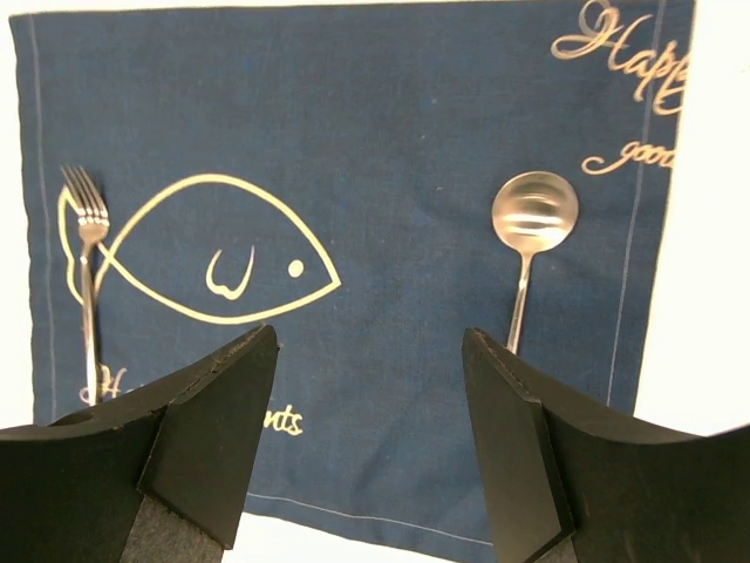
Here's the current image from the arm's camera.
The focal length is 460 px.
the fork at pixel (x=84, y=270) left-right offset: left: 231 millimetres
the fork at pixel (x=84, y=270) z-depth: 357 millimetres
